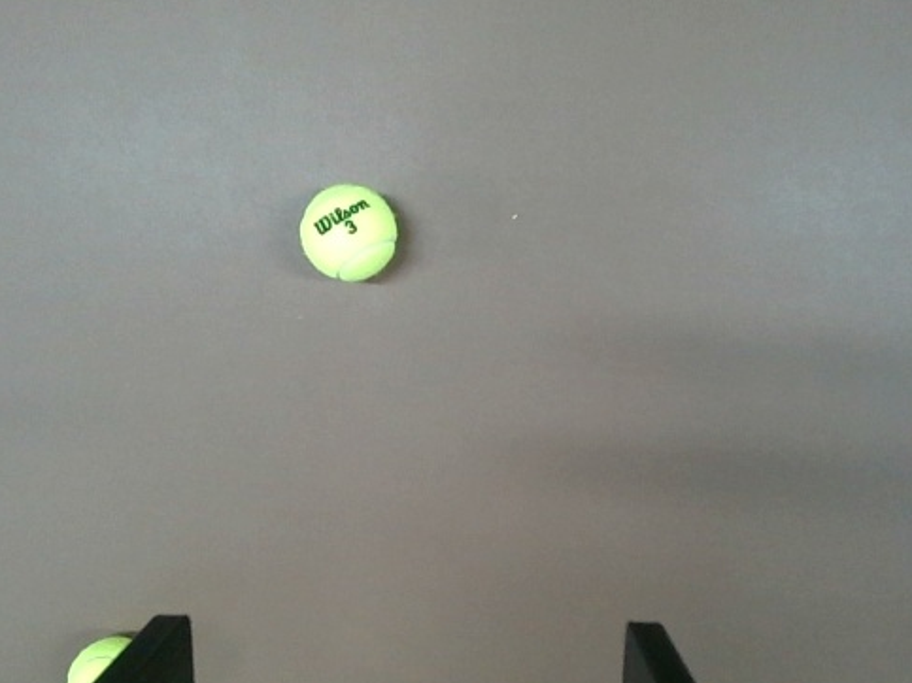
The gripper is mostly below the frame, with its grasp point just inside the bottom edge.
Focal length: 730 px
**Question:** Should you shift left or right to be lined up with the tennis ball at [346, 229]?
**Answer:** left

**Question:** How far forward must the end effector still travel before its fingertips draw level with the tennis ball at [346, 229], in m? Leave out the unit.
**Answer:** 0.352

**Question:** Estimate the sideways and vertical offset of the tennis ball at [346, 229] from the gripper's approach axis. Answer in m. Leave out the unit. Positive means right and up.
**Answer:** (-0.065, 0.141)

